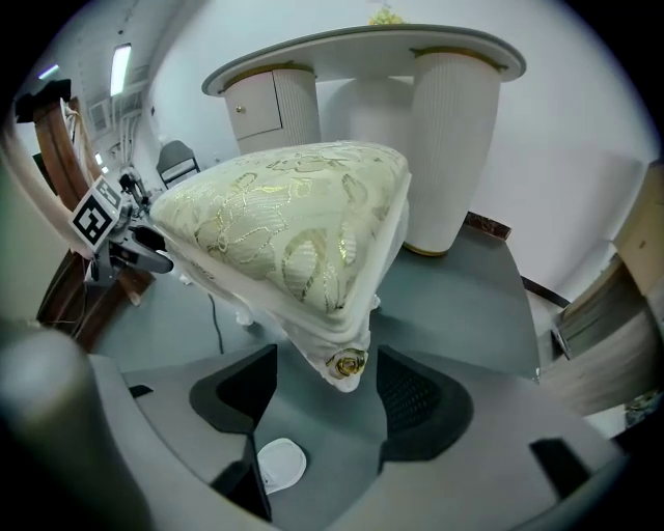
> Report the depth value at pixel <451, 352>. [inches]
13.9 in
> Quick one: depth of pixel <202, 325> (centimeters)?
49.0 cm
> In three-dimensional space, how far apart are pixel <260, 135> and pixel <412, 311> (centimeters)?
83.6 cm
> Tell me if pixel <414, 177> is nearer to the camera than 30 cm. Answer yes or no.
No
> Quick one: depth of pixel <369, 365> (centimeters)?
37.2 cm
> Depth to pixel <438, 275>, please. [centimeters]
53.2 cm
